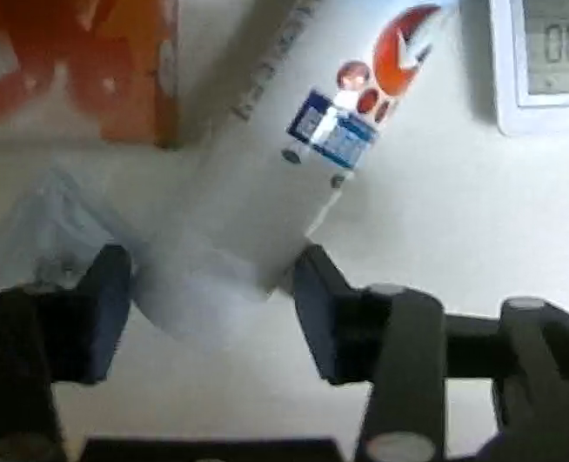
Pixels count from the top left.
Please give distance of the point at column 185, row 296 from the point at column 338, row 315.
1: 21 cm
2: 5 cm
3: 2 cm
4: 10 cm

2

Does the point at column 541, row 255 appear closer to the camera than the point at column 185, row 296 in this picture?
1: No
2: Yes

1

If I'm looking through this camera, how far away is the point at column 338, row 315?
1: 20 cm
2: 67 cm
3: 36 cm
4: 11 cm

4

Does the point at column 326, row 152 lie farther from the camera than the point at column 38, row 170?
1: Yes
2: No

2

